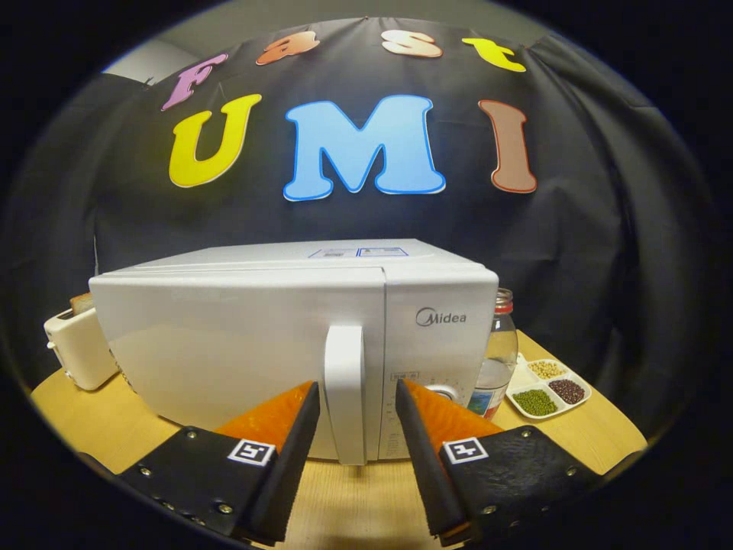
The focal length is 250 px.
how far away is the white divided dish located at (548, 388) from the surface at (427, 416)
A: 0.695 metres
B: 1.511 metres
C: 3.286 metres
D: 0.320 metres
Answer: D
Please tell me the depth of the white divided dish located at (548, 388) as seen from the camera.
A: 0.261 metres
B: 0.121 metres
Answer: A
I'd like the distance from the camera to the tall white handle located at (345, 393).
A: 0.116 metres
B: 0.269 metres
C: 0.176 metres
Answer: A
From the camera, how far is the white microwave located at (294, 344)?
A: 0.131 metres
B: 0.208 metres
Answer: A
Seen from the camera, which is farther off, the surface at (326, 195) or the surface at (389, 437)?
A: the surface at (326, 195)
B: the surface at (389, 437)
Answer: A
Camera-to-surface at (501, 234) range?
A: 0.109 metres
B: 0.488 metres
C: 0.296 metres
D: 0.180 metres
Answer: B
